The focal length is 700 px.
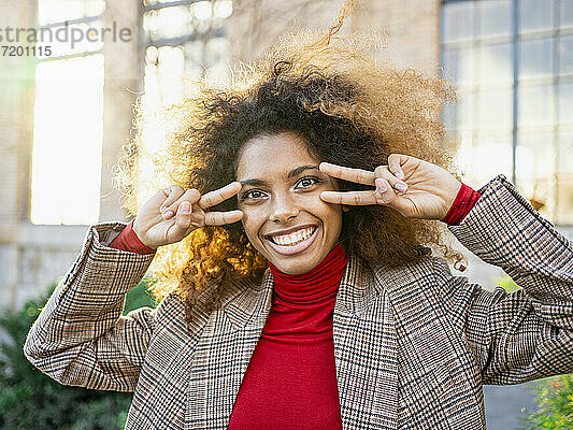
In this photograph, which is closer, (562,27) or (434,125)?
(434,125)

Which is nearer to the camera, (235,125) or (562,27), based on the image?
(235,125)

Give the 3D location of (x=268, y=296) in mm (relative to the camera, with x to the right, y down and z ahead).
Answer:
(-52, 232, 2007)

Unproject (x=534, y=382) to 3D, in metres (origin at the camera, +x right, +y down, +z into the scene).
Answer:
(1.07, 0.72, 3.01)

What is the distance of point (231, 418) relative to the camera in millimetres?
1825

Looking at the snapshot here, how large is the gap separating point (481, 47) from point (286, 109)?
21.8ft

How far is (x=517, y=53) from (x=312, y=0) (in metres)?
2.63

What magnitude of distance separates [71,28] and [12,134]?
294 centimetres

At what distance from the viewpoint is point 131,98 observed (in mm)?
8657

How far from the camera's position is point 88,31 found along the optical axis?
8642 mm

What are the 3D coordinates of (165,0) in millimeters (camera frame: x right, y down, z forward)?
(-1267, -2237, 7346)

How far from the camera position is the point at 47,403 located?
3.31 meters

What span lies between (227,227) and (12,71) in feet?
32.0

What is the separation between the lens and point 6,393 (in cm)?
335

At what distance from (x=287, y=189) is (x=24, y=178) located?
9769 millimetres

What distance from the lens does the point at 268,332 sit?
76.6 inches

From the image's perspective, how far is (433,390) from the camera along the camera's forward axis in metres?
1.70

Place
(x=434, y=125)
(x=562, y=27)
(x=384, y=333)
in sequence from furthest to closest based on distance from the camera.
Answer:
(x=562, y=27) > (x=434, y=125) > (x=384, y=333)

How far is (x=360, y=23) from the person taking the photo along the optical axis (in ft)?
24.7

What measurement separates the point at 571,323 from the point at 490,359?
229 mm

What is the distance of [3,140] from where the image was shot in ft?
35.8

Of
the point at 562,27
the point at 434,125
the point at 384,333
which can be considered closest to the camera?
the point at 384,333
